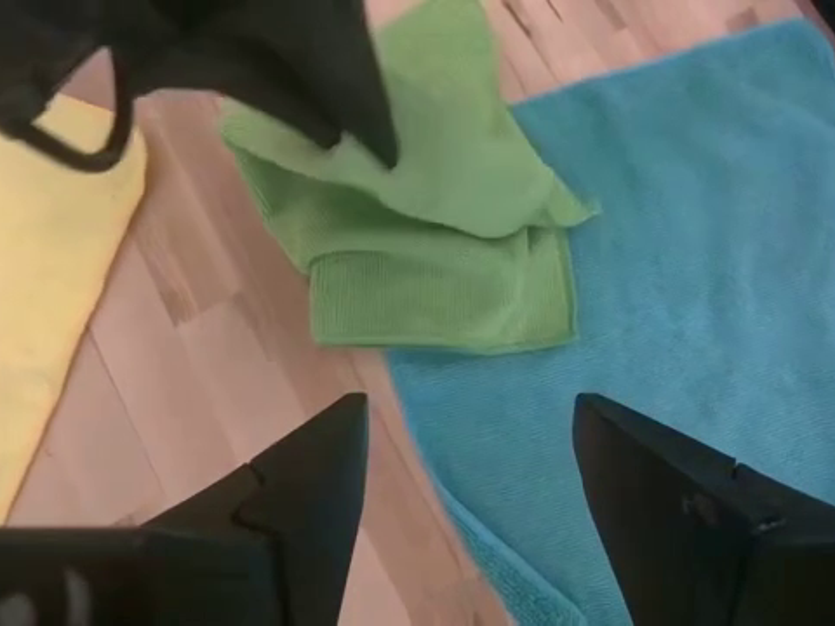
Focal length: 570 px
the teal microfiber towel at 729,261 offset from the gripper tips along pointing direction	195 millimeters
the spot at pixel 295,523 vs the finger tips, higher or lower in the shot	lower
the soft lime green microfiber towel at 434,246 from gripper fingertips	179 millimeters
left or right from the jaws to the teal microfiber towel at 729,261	right
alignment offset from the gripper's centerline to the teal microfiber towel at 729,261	right by 155 millimeters, down by 22 millimeters
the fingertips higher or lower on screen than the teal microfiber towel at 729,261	lower
